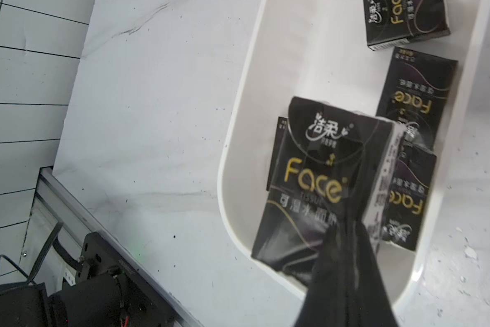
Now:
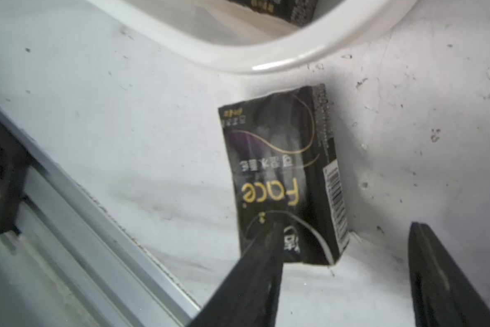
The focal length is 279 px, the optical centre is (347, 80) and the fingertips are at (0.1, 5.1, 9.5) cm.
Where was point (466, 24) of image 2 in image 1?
[445, 250]
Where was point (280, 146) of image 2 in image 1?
out of view
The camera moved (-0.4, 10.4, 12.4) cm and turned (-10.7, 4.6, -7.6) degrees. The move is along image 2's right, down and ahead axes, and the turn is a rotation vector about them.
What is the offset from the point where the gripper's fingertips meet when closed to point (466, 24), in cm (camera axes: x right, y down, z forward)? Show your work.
Same point in image 1: (445, 250)
Lens distortion: small, but non-square pixels can throw off triangulation
Depth ≈ 10.7 cm
Right of the camera ≈ 4.6 cm
Down from the camera ≈ -2.0 cm
From the fingertips = (right, down, depth) − fingertips = (4.6, -2.0, 10.7) − (0.1, 5.1, 9.5) = (4.5, -7.1, 1.2) cm
Between the fingers? no
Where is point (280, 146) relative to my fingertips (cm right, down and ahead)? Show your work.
Same point in image 1: out of view, so can't triangulate
Depth ≈ 10.8 cm
Right of the camera ≈ -2.6 cm
Down from the camera ≈ 2.4 cm
From the fingertips = (right, down, depth) − fingertips = (-2.6, 2.4, 10.8) − (0.1, 5.1, 9.5) = (-2.7, -2.7, 1.3) cm
Between the fingers? no
